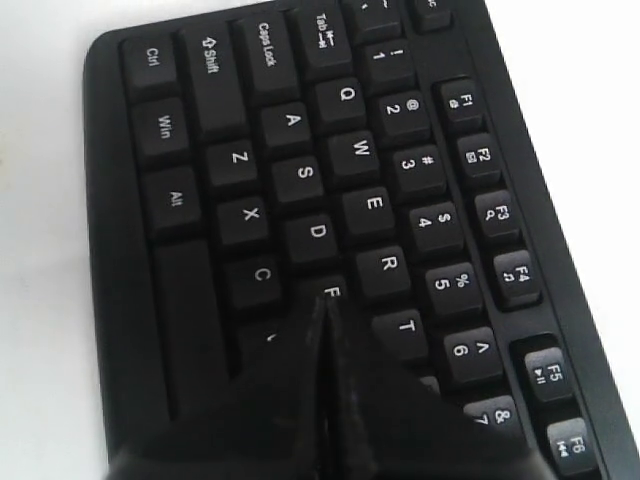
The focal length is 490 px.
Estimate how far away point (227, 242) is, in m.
0.146
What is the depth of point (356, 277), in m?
0.144
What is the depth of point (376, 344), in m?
0.090
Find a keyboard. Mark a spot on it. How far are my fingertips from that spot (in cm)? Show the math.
Where the fingertips would meet: at (326, 358), depth ≈ 12.0 cm
Keyboard: at (287, 150), depth ≈ 15.4 cm
Ahead = object depth - fingertip depth = 15.4 - 12.0 = 3.4 cm
Right of the fingertips ≈ -1.2 cm
Down from the fingertips ≈ -5.6 cm
Distance = √(ahead² + right² + down²) = √(3.4² + (-1.2)² + (-5.6)²) = 6.7 cm
